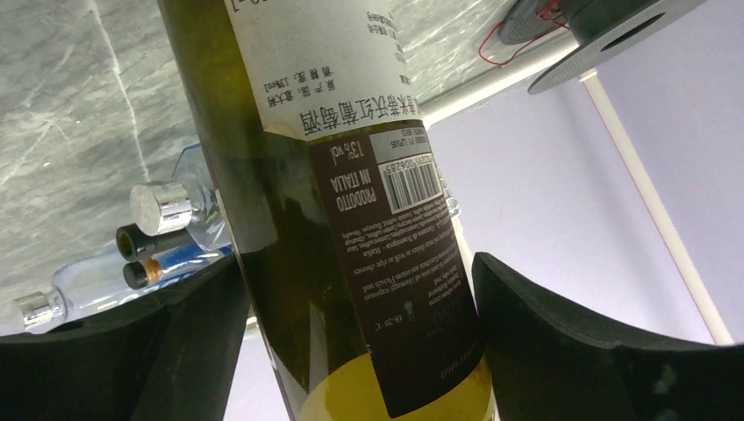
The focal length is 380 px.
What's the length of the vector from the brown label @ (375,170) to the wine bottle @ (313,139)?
0.7 in.
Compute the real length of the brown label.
2.8 in.
